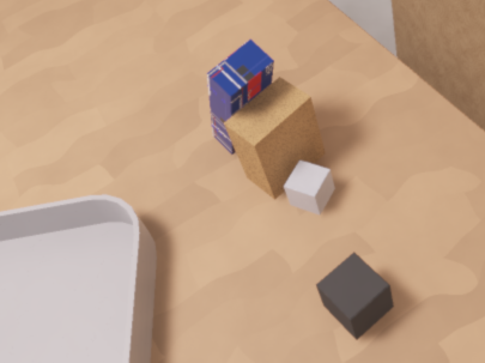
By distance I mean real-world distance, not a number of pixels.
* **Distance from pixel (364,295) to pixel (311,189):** 10.6cm
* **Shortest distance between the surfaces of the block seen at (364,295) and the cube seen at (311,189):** 6.4cm
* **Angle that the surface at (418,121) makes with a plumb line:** 90 degrees
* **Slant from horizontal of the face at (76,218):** 90 degrees
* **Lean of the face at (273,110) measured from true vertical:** 90 degrees
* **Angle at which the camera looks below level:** 52 degrees
